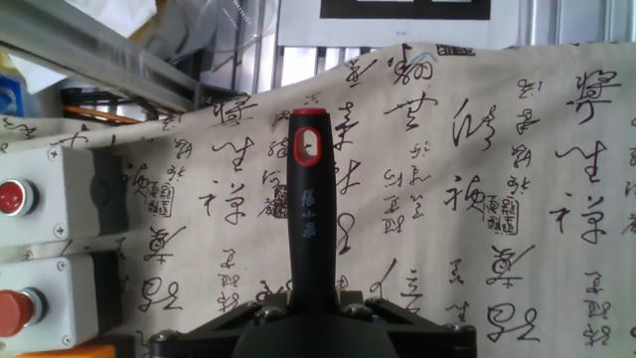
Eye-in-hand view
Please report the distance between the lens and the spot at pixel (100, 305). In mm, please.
395
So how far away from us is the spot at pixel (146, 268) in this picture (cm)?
42.2
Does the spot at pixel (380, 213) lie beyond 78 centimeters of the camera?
no
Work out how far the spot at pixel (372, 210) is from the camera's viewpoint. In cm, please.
38.9
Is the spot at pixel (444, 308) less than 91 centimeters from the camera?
yes
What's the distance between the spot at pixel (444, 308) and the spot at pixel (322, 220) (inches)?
10.7
